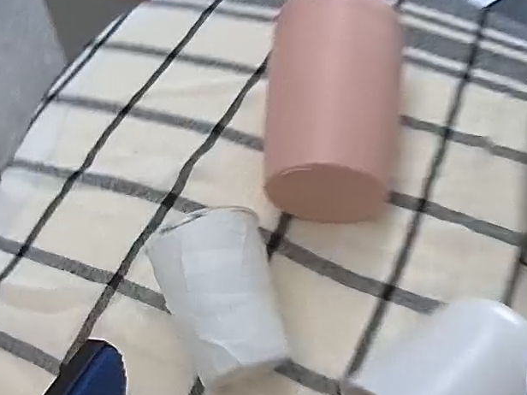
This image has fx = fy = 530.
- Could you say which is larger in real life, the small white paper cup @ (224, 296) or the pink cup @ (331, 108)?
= pink cup
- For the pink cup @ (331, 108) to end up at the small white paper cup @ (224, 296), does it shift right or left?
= left
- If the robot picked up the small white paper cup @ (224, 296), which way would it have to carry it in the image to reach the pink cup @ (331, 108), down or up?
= up
